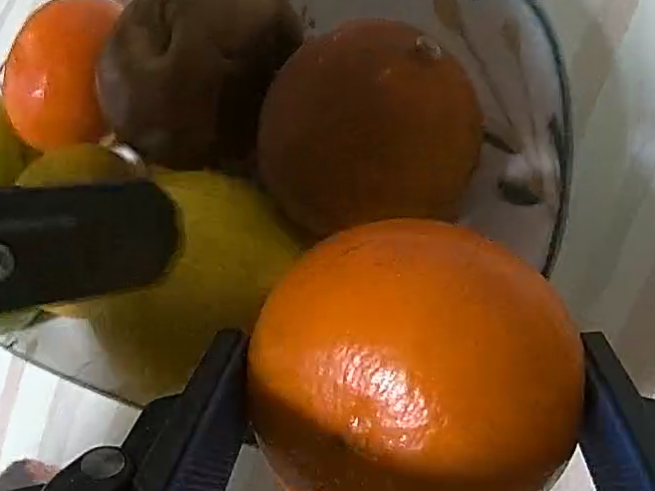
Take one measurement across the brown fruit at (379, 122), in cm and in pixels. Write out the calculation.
Actual size ≈ 5.2 cm
Edge pixels: (258, 138), (480, 110)
Size in the image = √((480 − 258)² + (138 − 110)²) = 224 px
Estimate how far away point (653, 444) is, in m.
0.077
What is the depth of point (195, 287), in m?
0.128
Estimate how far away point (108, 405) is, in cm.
21.2
